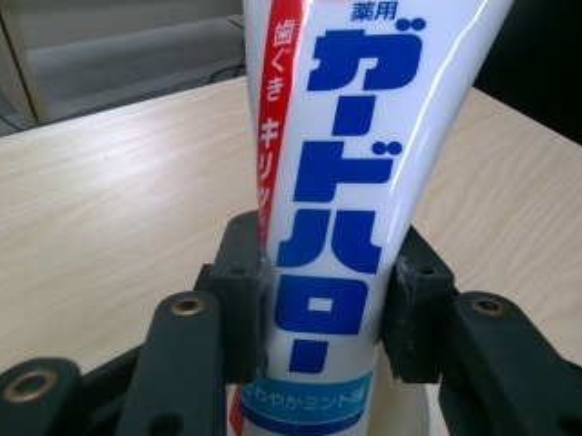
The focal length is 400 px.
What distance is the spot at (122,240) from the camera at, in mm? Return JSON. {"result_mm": 245}
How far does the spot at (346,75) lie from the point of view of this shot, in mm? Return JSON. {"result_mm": 75}
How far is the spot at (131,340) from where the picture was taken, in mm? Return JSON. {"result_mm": 204}
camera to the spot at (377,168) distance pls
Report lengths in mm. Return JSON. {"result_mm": 79}
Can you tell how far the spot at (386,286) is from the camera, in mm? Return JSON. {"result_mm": 86}
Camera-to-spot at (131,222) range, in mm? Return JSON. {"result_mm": 256}
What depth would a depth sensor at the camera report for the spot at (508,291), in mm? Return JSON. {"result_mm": 269}
